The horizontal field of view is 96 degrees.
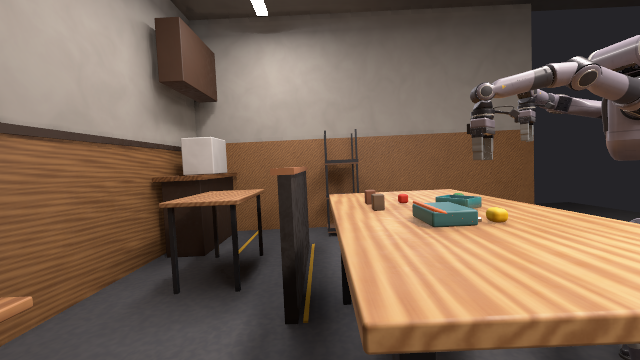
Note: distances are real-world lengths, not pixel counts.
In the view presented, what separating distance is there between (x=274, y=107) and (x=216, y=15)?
154.8 centimetres

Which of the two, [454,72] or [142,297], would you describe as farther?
[454,72]

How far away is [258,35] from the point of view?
4305mm

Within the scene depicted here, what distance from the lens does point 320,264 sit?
275.3cm

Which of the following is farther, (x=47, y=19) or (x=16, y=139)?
(x=47, y=19)

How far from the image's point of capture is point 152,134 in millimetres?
3235

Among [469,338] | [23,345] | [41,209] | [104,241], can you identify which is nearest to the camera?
[469,338]

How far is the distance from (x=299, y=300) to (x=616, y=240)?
159.4 centimetres

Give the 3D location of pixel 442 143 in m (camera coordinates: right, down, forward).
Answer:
(1.851, -0.551, 4.343)

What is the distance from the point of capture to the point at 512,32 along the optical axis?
4.286m

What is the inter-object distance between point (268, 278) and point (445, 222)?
1.930m

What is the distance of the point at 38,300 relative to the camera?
1.864 meters

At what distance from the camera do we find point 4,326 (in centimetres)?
166.2

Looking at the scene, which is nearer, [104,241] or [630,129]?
[630,129]

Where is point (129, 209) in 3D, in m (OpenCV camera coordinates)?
(-1.842, 0.285, 2.779)

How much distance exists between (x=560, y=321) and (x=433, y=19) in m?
4.884

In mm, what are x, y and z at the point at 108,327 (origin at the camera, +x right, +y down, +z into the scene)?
(-1316, 918, 1788)

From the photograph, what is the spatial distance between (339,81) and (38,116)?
341.5 cm

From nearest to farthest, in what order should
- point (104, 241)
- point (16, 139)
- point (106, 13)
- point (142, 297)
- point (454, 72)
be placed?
point (16, 139), point (142, 297), point (104, 241), point (106, 13), point (454, 72)

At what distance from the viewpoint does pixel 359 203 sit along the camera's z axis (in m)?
1.486

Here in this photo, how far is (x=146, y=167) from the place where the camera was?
3080 mm

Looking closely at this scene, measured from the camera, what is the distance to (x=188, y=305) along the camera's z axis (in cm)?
203.3

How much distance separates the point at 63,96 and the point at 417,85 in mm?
4104
